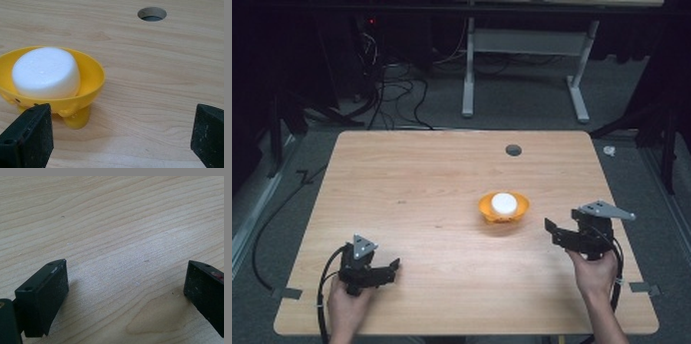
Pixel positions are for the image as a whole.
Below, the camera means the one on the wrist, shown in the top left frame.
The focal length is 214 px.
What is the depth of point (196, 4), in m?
0.380
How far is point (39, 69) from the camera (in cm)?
20.5
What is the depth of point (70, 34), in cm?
35.1
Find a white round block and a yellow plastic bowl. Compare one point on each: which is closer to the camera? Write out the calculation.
White round block: at (45, 72), depth ≈ 20.2 cm
Yellow plastic bowl: at (90, 81), depth ≈ 22.3 cm
Comparison: 20.2 < 22.3
Closer: white round block
